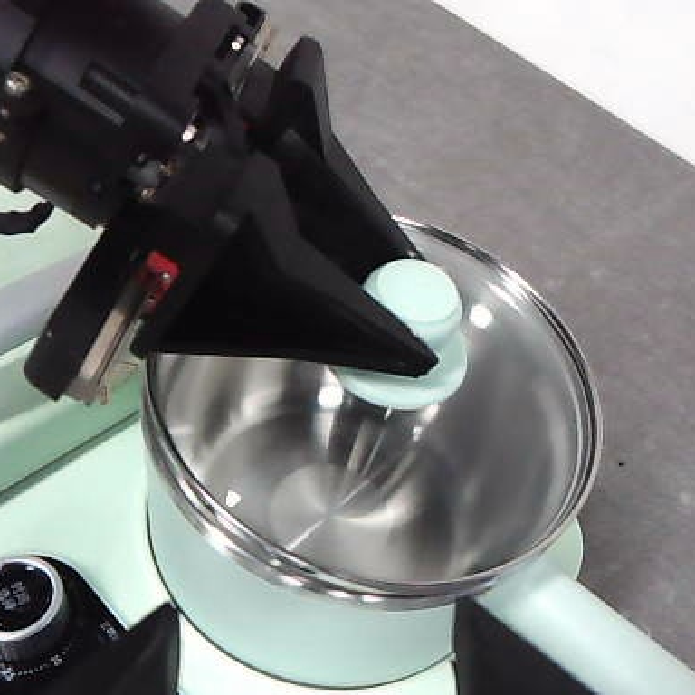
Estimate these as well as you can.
> After a quarter turn clockwise of the image, which of the small steamer near (265, 596) or the lid near (520, 379) lies closer to the right edge?
the lid
> If you numbered the small steamer near (265, 596) and the lid near (520, 379) from right to left, which would get number 1: the lid near (520, 379) or the small steamer near (265, 596)?
the lid
> Nudge the lid near (520, 379) a little rightward in the picture: are the small steamer near (265, 596) and the lid near (520, 379) then closer together or further apart?
further apart
